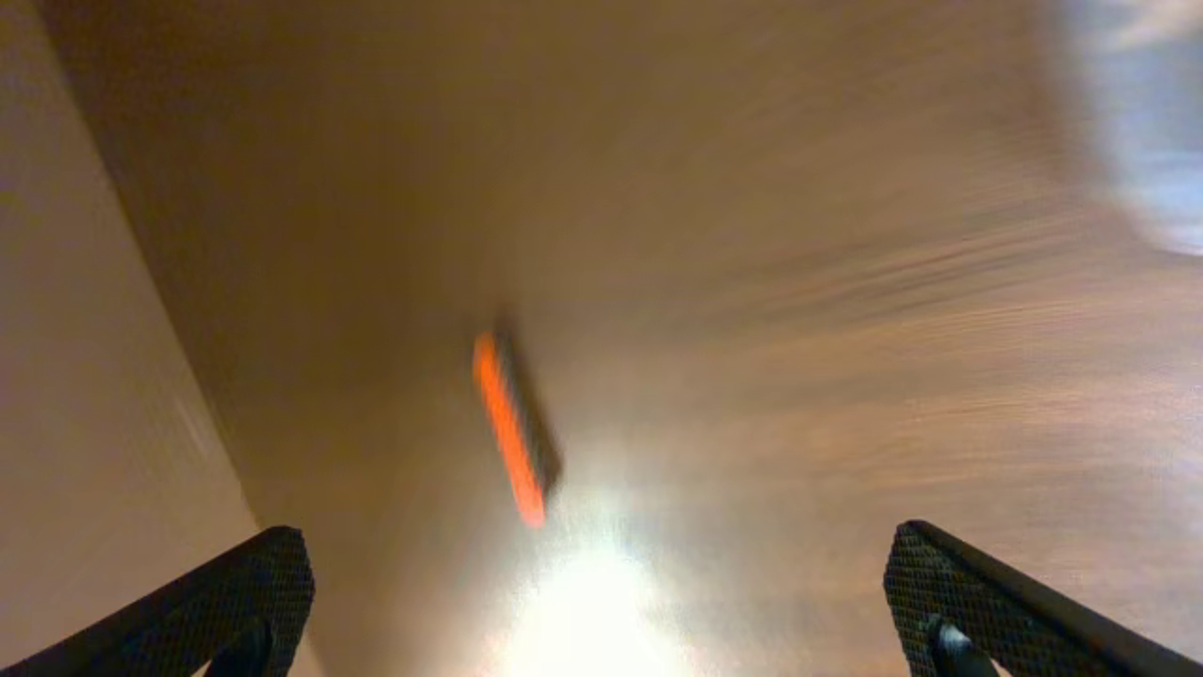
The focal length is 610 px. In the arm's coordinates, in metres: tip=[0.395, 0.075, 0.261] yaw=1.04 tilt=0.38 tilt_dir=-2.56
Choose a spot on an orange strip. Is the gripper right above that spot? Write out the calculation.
Orange strip: pixel (491, 378)
Going straight down, the gripper lands at: (764, 271)
Gap right in the picture ≈ -0.174 m
Gap up in the picture ≈ -0.086 m
Picture right, in the arm's axes = (cos(yaw), sin(yaw)) = (cos(1.04), sin(1.04)) = (0.506, 0.862)
Picture up, in the arm's axes = (-sin(yaw), cos(yaw)) = (-0.862, 0.506)
Move = gap right * picture right + gap up * picture up = -0.174 * (0.506, 0.862) + (-0.086) * (-0.862, 0.506) = (-0.014, -0.194) m
Goal = tip + move = (0.395, 0.075) + (-0.014, -0.194) = (0.381, -0.119) m
Length of the move = sqrt((-0.014)^2 + (-0.194)^2) = 0.195 m
Lined up (within 0.02 m)? 0.195 >= 0.02, so no
